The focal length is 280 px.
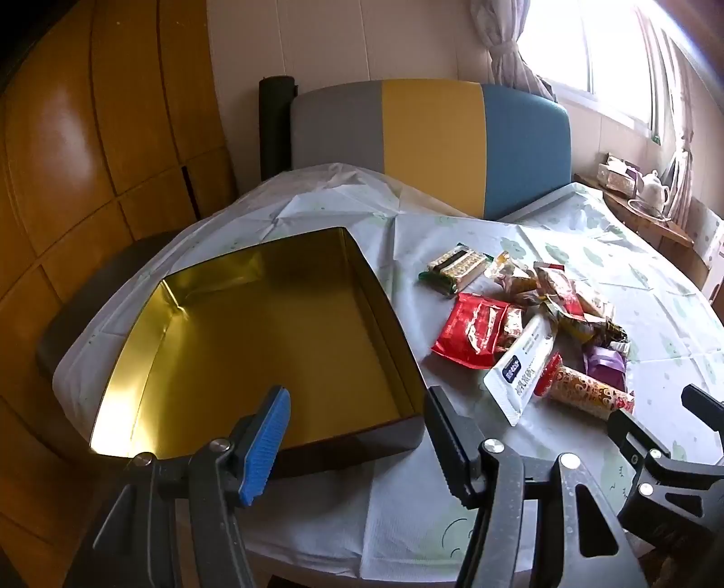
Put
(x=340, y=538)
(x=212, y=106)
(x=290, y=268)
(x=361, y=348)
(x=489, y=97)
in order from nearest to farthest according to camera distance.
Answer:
(x=340, y=538) → (x=361, y=348) → (x=290, y=268) → (x=489, y=97) → (x=212, y=106)

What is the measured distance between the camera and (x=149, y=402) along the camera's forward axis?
0.23 m

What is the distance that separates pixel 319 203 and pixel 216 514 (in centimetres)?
62.7

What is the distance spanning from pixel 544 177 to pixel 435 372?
3.308 feet

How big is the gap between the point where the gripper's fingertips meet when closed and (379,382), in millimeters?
105

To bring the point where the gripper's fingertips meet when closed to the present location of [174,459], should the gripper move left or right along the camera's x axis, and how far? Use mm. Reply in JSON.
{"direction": "left", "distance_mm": 58}

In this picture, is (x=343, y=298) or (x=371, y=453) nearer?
(x=371, y=453)

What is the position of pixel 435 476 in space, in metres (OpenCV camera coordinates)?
(0.055, 0.111, 0.164)

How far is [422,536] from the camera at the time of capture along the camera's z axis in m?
0.13

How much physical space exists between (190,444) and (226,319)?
0.16 meters

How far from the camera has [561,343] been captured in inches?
9.53

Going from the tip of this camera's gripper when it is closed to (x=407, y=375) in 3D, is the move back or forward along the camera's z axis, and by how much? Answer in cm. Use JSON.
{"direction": "forward", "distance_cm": 6.9}

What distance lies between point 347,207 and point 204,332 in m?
0.43

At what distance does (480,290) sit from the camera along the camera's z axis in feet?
1.03

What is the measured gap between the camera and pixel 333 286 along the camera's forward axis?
337 millimetres

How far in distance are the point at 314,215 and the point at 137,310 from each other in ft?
1.23

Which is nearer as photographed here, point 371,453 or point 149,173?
point 371,453

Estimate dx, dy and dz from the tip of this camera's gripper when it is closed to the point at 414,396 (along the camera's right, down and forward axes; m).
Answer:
(0.042, 0.023, 0.058)

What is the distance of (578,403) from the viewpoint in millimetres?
173

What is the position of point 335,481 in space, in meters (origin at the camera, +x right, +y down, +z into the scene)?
(-0.013, 0.115, 0.169)

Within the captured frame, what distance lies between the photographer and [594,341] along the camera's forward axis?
218mm

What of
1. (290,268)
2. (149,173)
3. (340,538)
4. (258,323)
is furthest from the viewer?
(149,173)

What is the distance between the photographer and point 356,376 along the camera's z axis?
23.8 cm

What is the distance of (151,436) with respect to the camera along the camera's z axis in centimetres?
19.6

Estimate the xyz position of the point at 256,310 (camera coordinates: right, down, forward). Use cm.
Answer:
(-11.7, -0.6, 31.9)

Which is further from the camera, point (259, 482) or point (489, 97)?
point (489, 97)

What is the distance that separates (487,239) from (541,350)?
25.9cm
